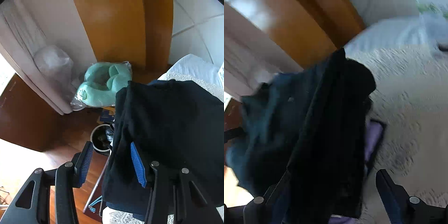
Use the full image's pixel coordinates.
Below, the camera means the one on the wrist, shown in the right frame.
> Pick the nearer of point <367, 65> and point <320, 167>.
Point <320, 167>, I think.
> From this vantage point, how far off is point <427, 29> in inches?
Around 9.3 inches.
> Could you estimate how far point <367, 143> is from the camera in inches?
Depth: 6.4 inches.
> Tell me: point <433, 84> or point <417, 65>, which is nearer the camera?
I'd say point <433, 84>.
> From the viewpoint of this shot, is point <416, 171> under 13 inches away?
Yes
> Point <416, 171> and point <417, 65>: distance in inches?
Close to 7.0 inches.
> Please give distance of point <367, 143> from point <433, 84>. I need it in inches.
5.5 inches
